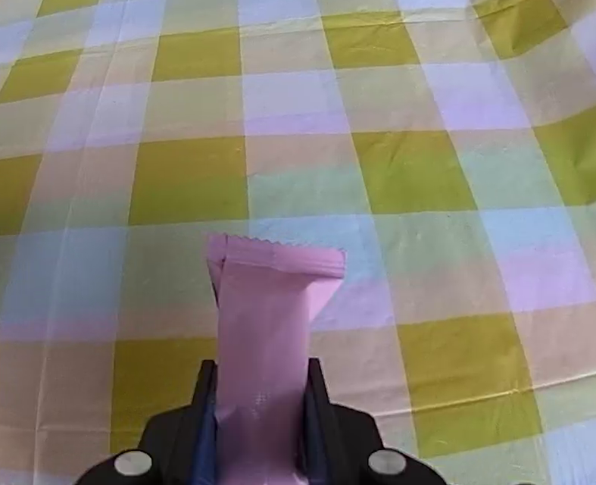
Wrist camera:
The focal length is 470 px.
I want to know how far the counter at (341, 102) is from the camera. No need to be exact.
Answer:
26 cm
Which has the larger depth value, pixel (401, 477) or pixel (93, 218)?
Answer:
pixel (93, 218)
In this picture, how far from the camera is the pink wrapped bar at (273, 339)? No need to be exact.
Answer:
11 cm
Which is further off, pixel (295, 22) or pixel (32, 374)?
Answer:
pixel (295, 22)
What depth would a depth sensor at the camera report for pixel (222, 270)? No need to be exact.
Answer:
12 cm
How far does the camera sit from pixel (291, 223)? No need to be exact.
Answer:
21 cm
